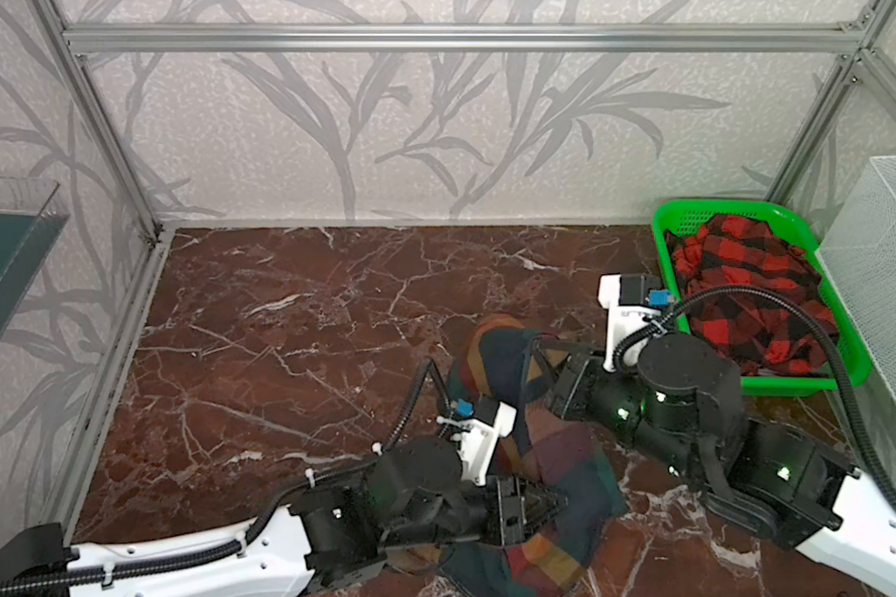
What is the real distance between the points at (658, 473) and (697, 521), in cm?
8.0
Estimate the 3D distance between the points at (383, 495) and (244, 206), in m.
0.855
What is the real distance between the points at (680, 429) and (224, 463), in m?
0.683
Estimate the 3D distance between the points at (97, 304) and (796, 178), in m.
1.263
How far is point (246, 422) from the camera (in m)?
0.987
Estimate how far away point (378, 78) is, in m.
1.051
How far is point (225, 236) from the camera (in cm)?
124.4
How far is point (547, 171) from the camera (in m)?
1.208
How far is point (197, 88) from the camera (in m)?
1.060
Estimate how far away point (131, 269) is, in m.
1.237
